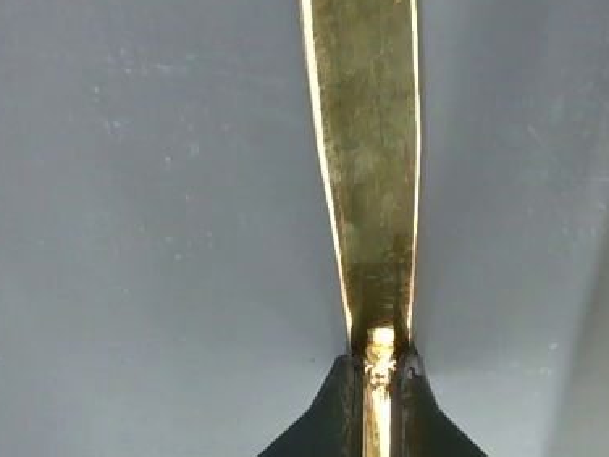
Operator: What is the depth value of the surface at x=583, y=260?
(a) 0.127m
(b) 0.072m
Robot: a
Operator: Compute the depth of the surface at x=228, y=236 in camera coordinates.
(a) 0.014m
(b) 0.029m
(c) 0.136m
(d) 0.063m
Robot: c
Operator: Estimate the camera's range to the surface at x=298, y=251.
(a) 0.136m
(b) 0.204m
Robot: a
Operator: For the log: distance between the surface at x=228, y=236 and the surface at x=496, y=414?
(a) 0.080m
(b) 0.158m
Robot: a
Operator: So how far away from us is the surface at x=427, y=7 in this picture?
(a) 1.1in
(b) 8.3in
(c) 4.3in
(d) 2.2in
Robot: c
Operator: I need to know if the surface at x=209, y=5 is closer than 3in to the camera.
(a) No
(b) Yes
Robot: a
